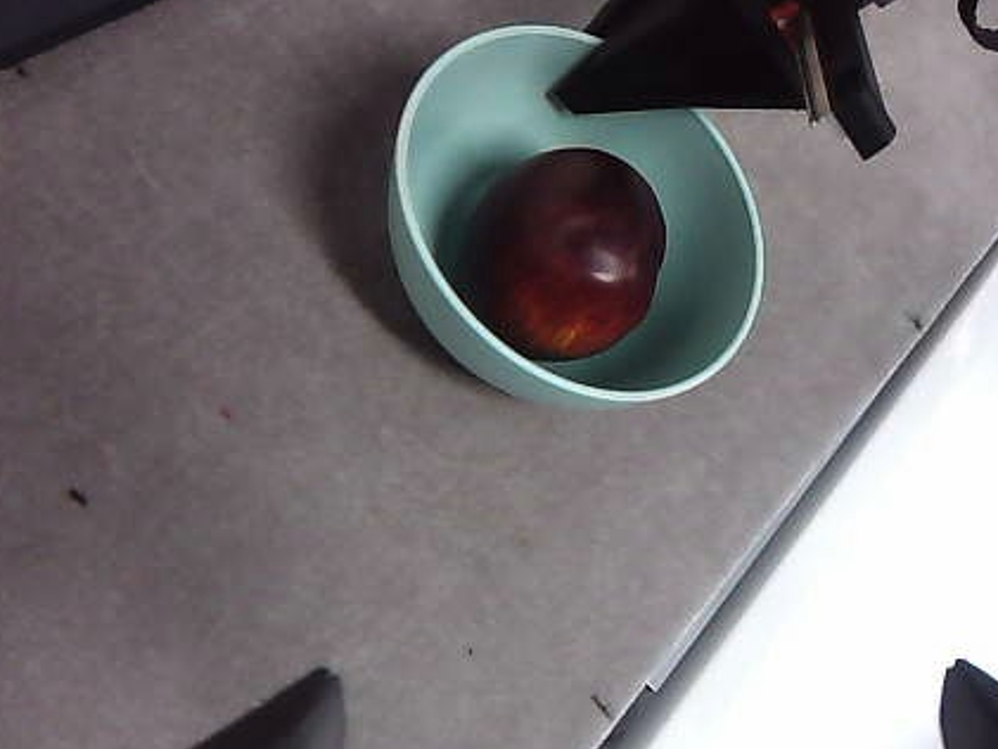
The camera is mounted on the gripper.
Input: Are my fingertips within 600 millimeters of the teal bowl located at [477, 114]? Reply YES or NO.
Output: YES
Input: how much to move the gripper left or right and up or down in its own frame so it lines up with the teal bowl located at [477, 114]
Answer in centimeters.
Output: Go 5.4 centimeters left and 4.7 centimeters up.
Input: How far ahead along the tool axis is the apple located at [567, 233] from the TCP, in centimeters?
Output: I'd say 20.2 centimeters.
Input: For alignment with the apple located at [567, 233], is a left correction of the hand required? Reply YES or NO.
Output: YES
